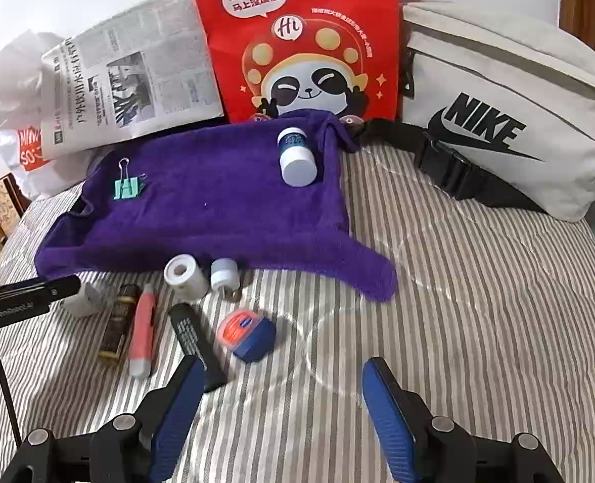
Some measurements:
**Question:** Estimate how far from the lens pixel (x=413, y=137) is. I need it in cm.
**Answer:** 35.3 cm from the camera.

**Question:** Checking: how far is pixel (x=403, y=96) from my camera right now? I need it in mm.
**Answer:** 352 mm, roughly.

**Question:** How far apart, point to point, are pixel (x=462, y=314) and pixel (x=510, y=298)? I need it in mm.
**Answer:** The distance is about 53 mm.

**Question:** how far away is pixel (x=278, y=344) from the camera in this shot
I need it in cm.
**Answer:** Looks like 21.7 cm.

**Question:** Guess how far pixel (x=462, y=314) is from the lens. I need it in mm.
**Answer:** Its depth is about 214 mm.

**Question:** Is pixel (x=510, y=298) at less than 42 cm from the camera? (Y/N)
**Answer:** Y

